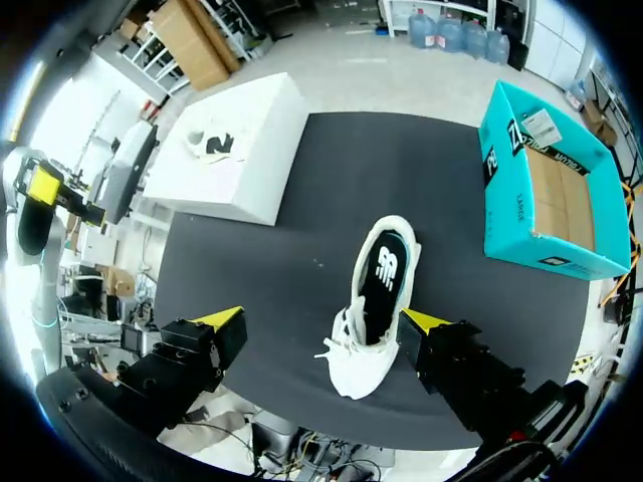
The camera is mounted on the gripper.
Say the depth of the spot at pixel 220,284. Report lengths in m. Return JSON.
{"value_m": 0.435}

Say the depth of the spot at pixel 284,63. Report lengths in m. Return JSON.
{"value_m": 1.899}

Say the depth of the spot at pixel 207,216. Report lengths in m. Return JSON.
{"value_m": 0.496}

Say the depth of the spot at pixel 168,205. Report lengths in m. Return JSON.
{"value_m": 0.456}

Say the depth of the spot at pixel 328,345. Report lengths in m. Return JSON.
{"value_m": 0.338}

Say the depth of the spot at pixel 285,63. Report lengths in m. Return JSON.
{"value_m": 1.895}

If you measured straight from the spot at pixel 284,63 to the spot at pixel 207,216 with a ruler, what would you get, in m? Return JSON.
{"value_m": 2.466}

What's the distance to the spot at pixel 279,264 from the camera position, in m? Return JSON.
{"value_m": 0.401}

